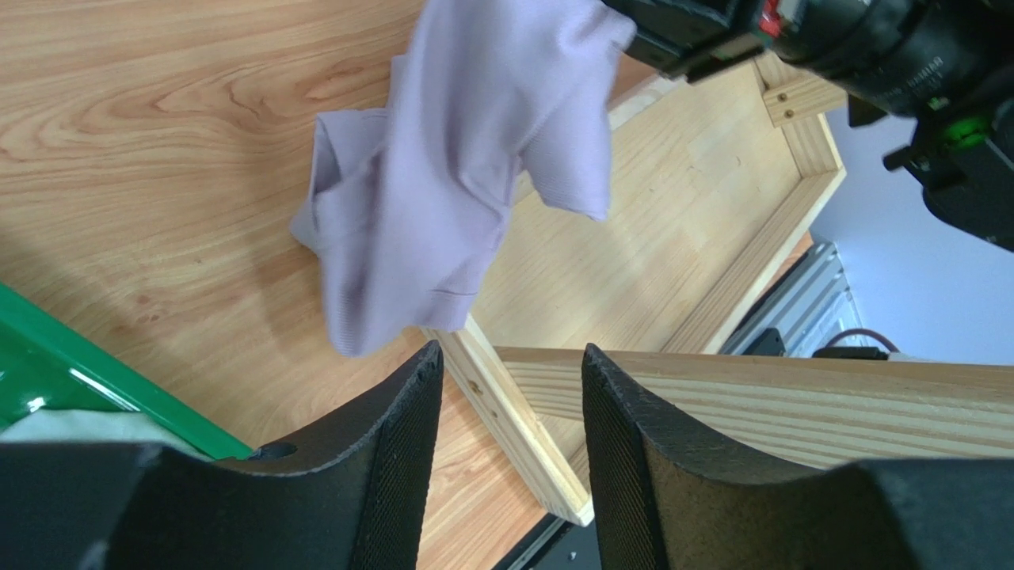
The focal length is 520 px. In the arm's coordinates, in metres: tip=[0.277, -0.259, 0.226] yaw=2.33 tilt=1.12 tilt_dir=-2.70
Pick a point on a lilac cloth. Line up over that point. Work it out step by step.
Lilac cloth: at (505, 72)
Spot straight below the gripper: (328, 359)
Error right in the image ≈ 0.020 m
Error up in the image ≈ 0.115 m
Image right, in the arm's axes = (cos(yaw), sin(yaw)) = (cos(2.33), sin(2.33)) = (-0.688, 0.725)
Image up, in the arm's axes = (-sin(yaw), cos(yaw)) = (-0.725, -0.688)
Move = error right × image right + error up × image up = 0.020 × (-0.688, 0.725) + 0.115 × (-0.725, -0.688) = (-0.097, -0.065) m
New position = tip + move = (0.277, -0.259) + (-0.097, -0.065) = (0.180, -0.324) m
Distance to move = √((-0.097)² + (-0.065)²) = 0.117 m
Already lined up (within 0.02 m)? 0.117 ≥ 0.02, so no
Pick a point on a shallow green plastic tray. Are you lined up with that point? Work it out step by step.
Shallow green plastic tray: at (43, 343)
Spot straight below the gripper: (328, 359)
Error right in the image ≈ -0.129 m
Error up in the image ≈ 0.004 m
Image right, in the arm's axes = (cos(yaw), sin(yaw)) = (cos(2.33), sin(2.33)) = (-0.688, 0.725)
Image up, in the arm's axes = (-sin(yaw), cos(yaw)) = (-0.725, -0.688)
Move = error right × image right + error up × image up = -0.129 × (-0.688, 0.725) + 0.004 × (-0.725, -0.688) = (0.086, -0.096) m
New position = tip + move = (0.277, -0.259) + (0.086, -0.096) = (0.363, -0.355) m
Distance to move = √(0.086² + (-0.096)²) = 0.129 m
Lined up (within 0.02 m)? 0.129 ≥ 0.02, so no
